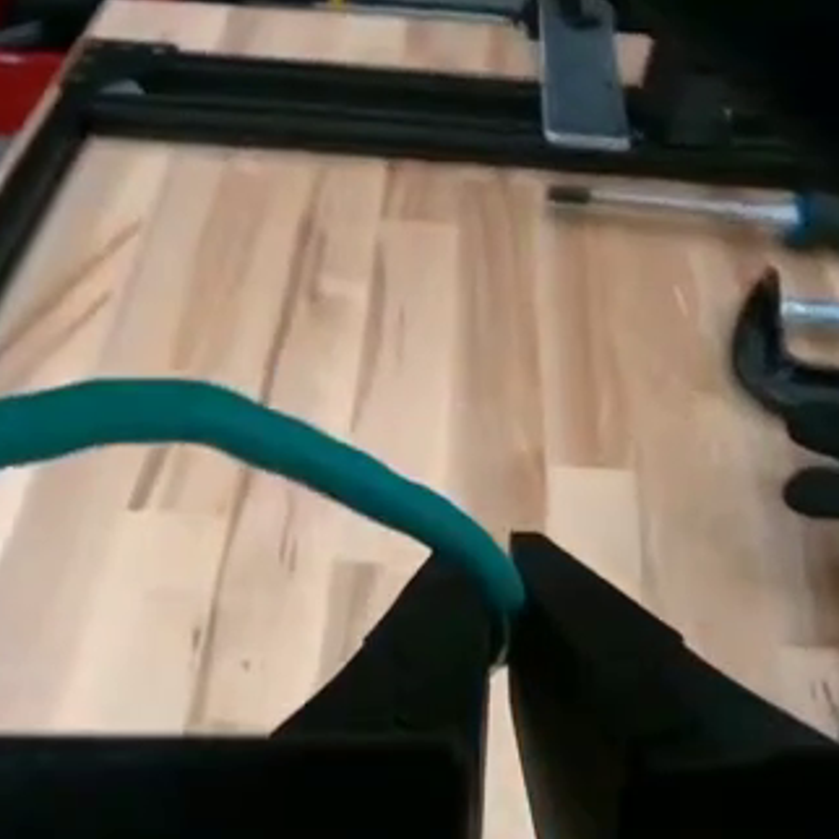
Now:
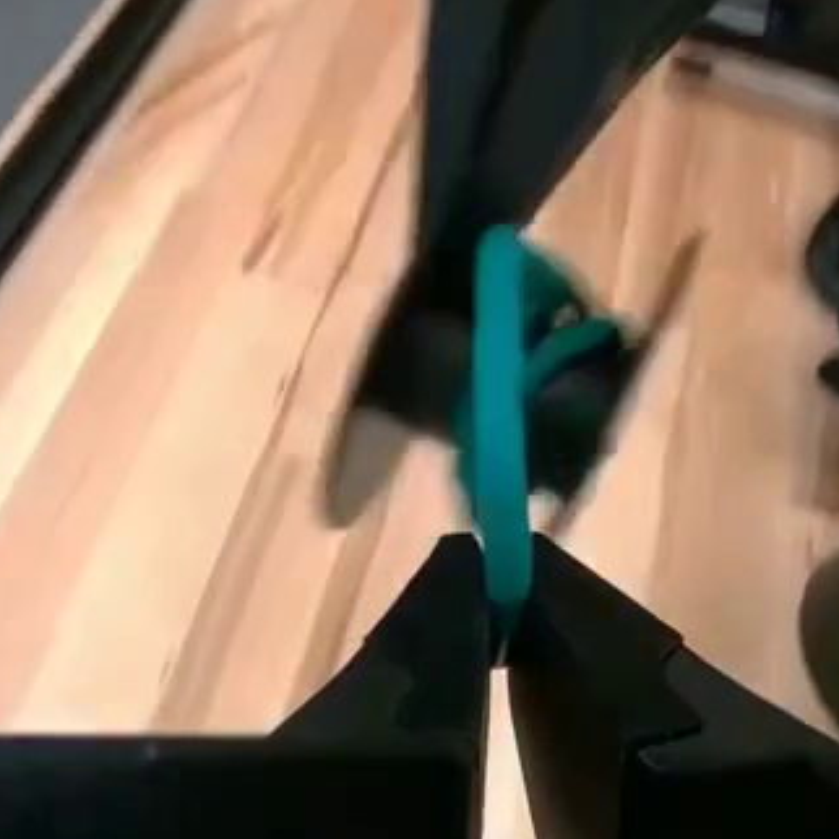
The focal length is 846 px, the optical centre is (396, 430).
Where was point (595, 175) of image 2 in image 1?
[497, 324]
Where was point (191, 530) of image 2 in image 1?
out of view
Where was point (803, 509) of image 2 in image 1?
[808, 646]
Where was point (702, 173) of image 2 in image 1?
[605, 300]
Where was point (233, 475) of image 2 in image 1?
hidden
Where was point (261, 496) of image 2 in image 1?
hidden
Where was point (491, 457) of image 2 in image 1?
moved
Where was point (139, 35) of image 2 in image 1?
out of view
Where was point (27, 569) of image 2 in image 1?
out of view
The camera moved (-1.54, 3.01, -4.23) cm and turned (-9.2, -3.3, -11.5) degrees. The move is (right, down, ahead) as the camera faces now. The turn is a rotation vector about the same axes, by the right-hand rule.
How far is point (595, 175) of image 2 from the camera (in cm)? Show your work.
In image 1: (497, 324)
Lens distortion: small
Corrected for the turn = (497, 324) rotated by (9.2, 3.3, 11.5) degrees = (585, 210)
Disparity in y = 210 - 175 = 35 px
Pixels from centre = 210 - 430 = -220 px
Depth = (focal length · move down - pixels from centre · move ahead) / disparity = (846 · 3.01 - (-220) · (-4.23)) / 35 = (2546.46 - 930.6) / 35 = 1615.86 / 35 = 46.2 cm
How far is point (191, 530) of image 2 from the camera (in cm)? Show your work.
In image 1: out of view, so can't triangulate
Depth by eye ≈ 33.2 cm
